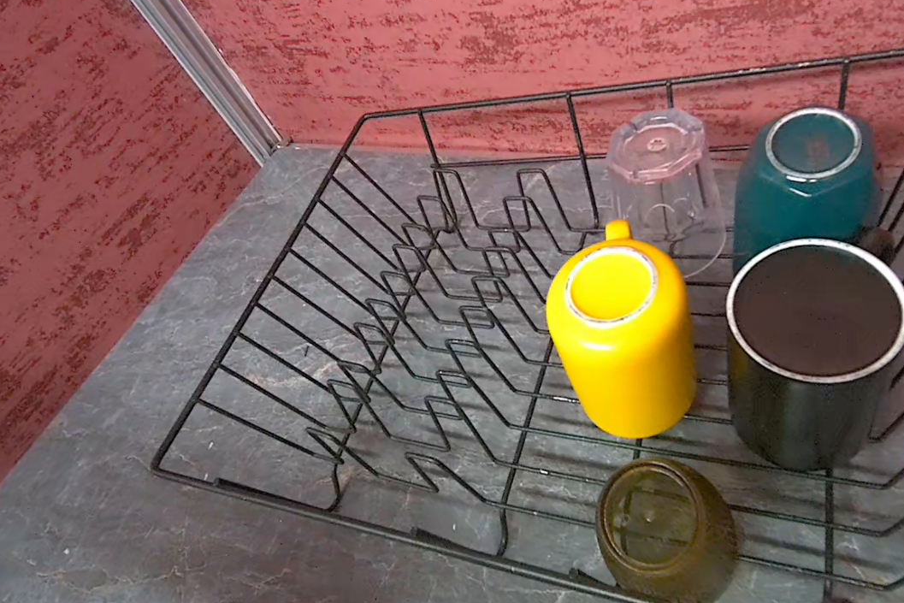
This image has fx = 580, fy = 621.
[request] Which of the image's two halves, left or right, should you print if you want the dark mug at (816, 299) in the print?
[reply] Right
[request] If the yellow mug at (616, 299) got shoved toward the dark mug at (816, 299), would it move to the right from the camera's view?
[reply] Yes
